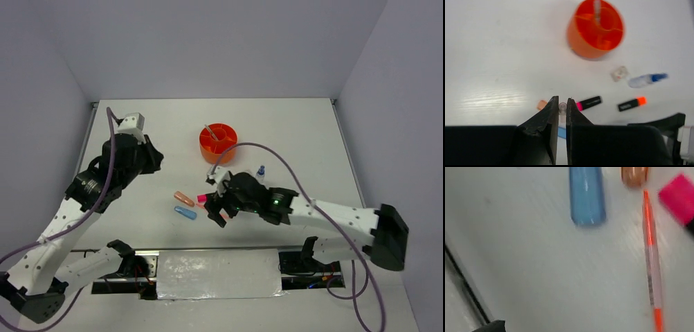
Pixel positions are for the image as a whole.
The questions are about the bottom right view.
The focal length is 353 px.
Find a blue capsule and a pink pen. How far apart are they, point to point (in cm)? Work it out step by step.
Blue capsule: pixel (587, 172), depth: about 27.2 cm
Pink pen: pixel (653, 278), depth: about 27.2 cm
Offset across the image: about 9.7 cm
Depth offset = 27.2 - 27.2 = 0.0 cm
Straight-line distance = sqrt(offset across the image^2 + depth offset^2) = sqrt(9.7^2 + 0.0^2) = 9.7 cm
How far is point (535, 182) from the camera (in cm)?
28.8
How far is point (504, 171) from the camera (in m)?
0.290
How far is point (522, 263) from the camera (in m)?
0.287
